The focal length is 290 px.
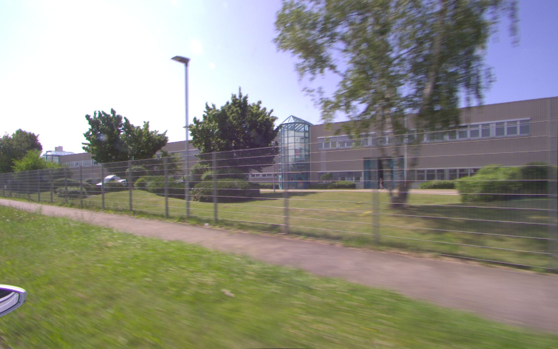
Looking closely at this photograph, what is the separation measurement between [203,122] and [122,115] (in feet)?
39.8

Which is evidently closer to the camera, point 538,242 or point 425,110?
point 538,242

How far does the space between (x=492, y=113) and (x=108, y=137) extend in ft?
144

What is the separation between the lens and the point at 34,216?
10.1m

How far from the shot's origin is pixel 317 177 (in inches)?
1869

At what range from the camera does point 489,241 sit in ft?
17.5

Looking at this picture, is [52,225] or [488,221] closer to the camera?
[488,221]

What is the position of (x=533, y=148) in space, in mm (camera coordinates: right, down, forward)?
(29828, -3533, 33453)

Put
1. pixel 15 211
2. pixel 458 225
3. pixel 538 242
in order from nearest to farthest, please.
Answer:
pixel 538 242, pixel 458 225, pixel 15 211

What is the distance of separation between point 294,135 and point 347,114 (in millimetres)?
37447

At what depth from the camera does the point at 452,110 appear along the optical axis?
24.2 feet

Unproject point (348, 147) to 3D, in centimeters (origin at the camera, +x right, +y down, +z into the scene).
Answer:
(1084, -493, 4488)

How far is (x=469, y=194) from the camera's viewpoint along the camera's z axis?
9519mm

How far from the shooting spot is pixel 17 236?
7.03 m

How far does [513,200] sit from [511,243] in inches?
157

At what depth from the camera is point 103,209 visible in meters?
12.7

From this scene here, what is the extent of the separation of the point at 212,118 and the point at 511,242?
73.8 feet

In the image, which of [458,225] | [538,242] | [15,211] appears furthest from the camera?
[15,211]

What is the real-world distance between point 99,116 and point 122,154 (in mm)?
5352

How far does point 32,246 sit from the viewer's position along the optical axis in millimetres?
5844

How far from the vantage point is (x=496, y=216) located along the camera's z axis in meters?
6.35

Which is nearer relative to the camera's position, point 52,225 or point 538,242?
point 538,242

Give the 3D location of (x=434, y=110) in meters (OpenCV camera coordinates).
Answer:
(4.06, -1.75, 7.49)
